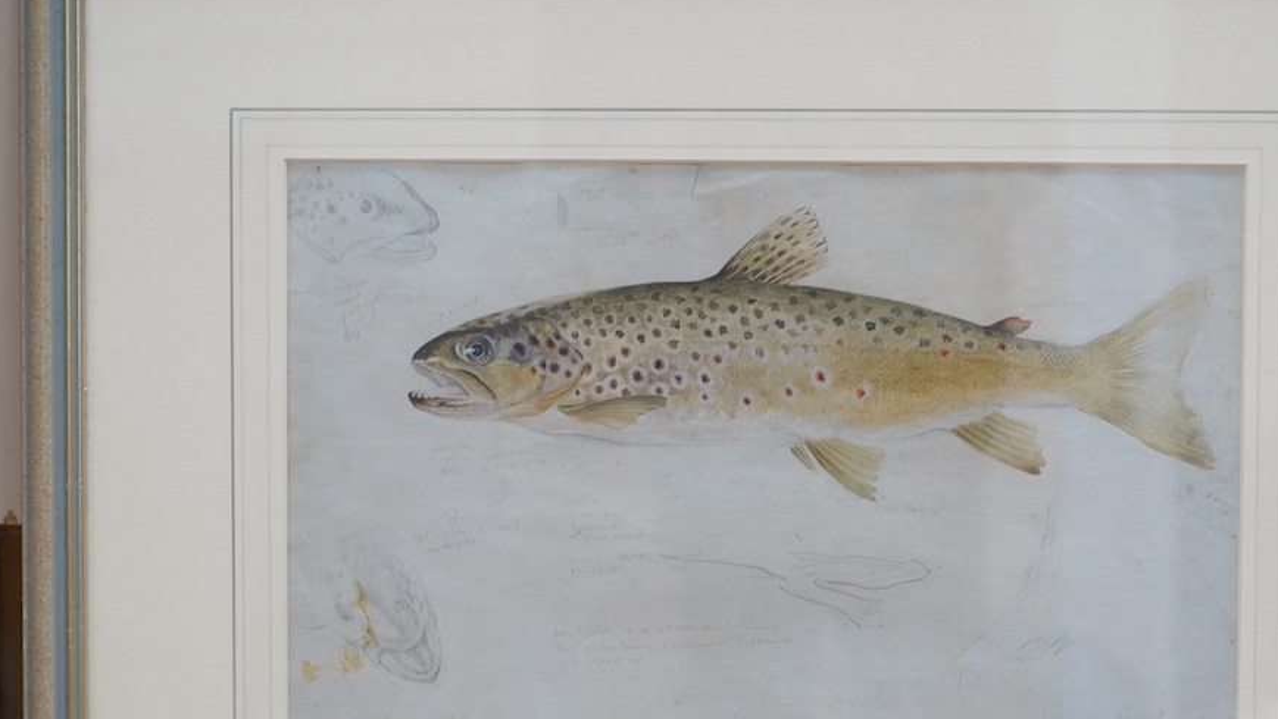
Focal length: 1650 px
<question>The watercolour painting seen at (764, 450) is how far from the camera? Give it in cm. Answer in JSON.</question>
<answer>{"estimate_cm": 59}</answer>
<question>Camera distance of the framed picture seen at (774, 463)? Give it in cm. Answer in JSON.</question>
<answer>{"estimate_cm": 59}</answer>
